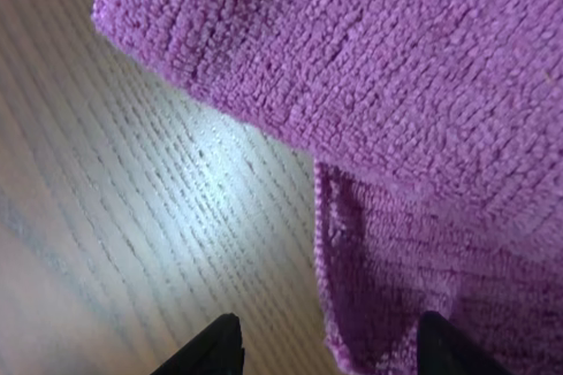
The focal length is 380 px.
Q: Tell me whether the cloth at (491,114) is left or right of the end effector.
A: right
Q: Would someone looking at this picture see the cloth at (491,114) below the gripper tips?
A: no
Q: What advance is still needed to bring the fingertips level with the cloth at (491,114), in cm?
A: roughly 1.0 centimeters
